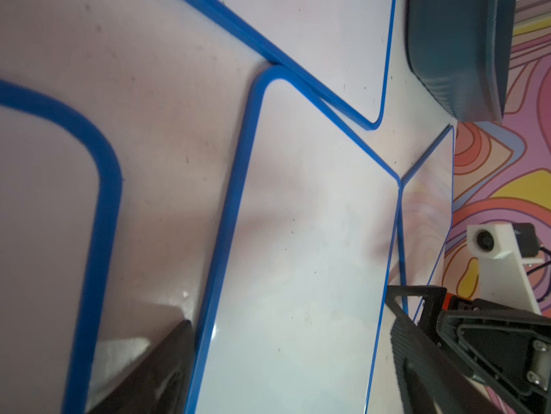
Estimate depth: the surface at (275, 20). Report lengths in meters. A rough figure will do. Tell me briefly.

From the viewpoint of this photo, the surface at (275, 20) is 0.11 m away.

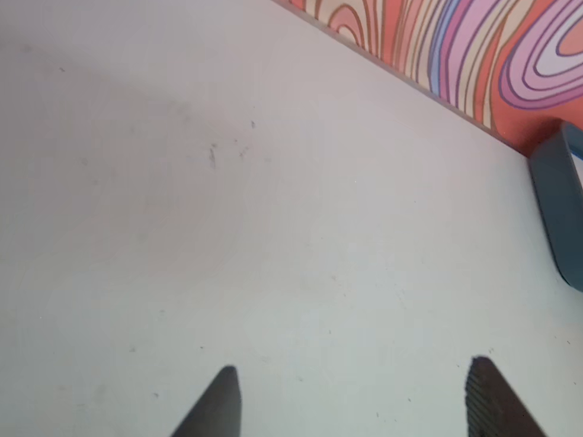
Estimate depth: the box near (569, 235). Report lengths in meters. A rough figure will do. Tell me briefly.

From the viewpoint of this photo, the box near (569, 235) is 0.50 m away.

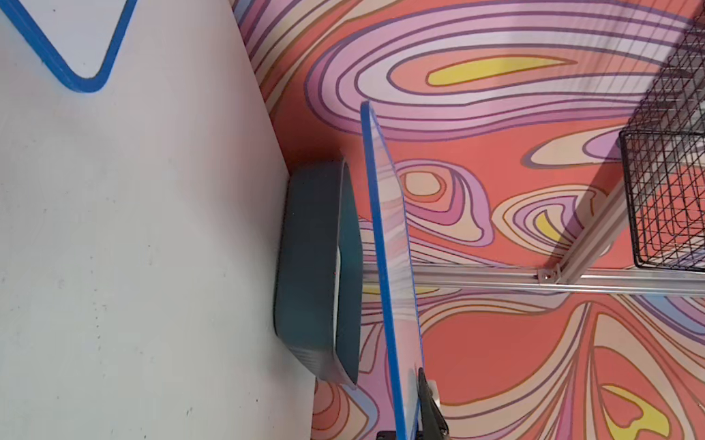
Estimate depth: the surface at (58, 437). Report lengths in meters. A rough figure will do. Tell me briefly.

From the viewpoint of this photo, the surface at (58, 437) is 0.18 m away.

